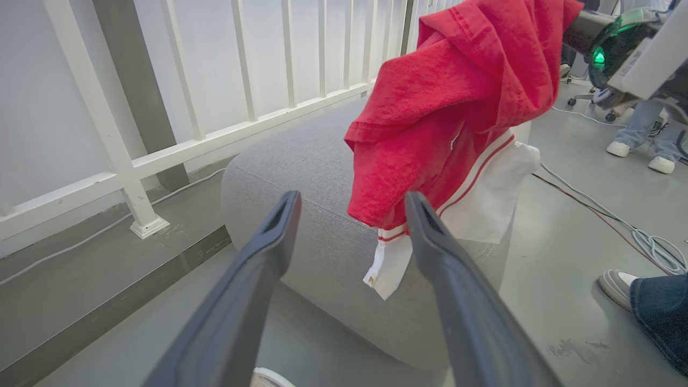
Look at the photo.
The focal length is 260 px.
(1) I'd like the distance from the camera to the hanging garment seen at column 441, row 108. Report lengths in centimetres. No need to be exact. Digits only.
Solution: 19
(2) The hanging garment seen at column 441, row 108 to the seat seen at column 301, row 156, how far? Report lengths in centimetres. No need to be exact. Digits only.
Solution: 35
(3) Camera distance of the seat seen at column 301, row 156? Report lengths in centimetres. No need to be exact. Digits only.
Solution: 51
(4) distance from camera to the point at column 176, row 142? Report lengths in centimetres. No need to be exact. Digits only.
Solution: 87
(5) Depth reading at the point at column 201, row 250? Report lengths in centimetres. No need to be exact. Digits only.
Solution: 69
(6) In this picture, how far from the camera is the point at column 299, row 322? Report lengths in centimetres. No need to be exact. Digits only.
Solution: 58
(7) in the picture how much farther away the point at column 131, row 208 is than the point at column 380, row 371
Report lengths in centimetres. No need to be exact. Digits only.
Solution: 14
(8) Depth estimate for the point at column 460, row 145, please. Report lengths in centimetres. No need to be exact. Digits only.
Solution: 24
